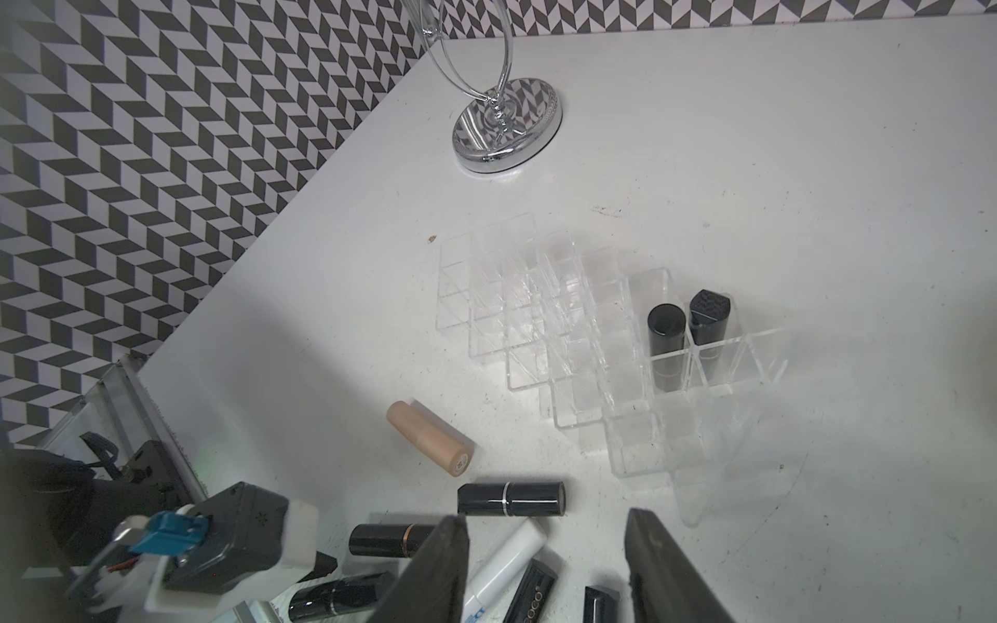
Q1. how far forward along the tool axis is the organizer @ (540,324) relative to the finger tips
Give it in inches. Tell me briefly.
A1. 8.4 inches forward.

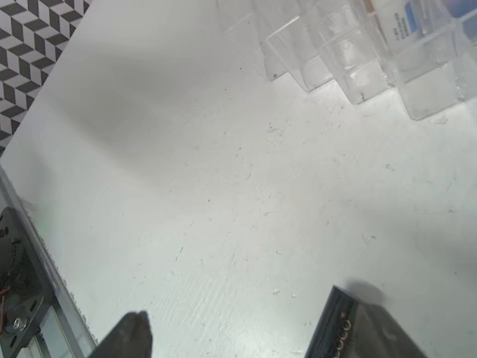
Q2. how far forward along the tool axis is the organizer @ (421,86) relative to the finger tips
Give it in inches. Tell me briefly.
A2. 4.9 inches forward.

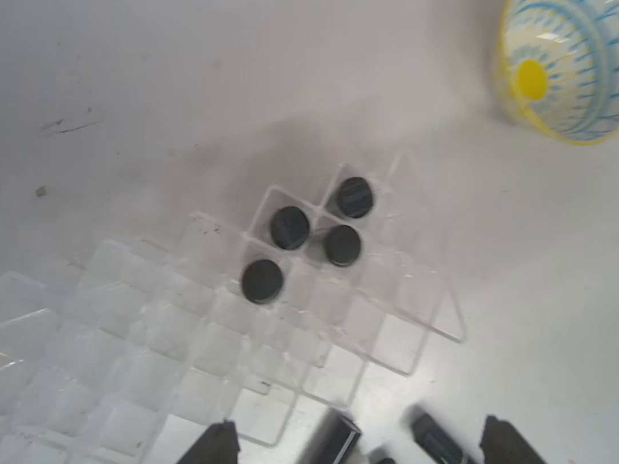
Q3. how far forward along the tool axis is the blue-and-yellow patterned bowl @ (593,25) relative to the finger tips
Give it in inches. Tell me briefly.
A3. 10.6 inches forward.

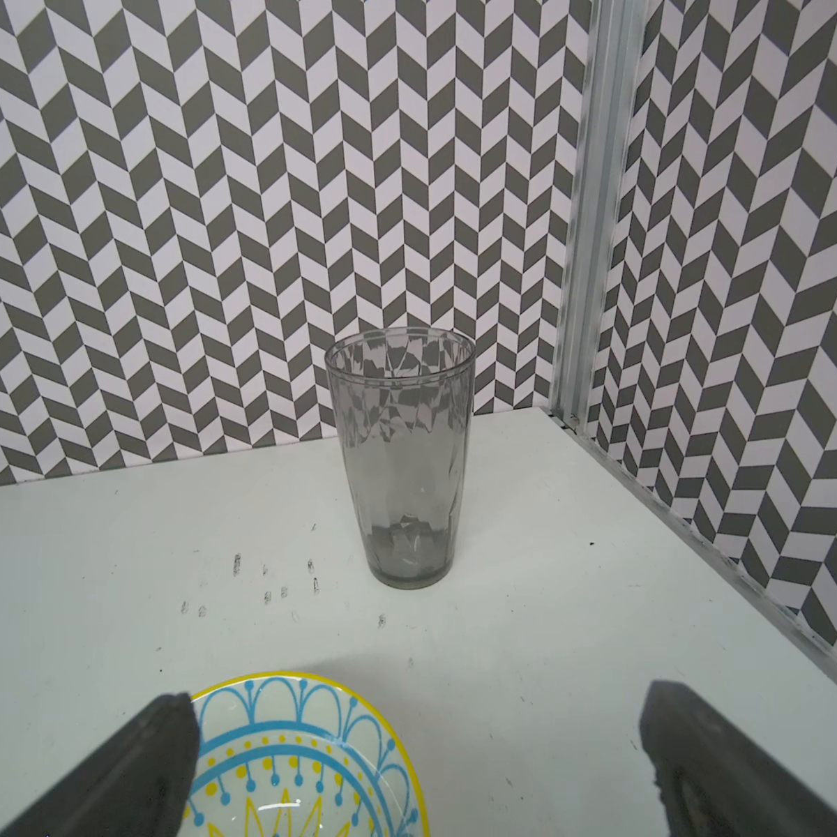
Q4. how far forward along the tool axis is the grey tumbler relative to the finger tips
Give it in inches. Tell me briefly.
A4. 6.1 inches forward.

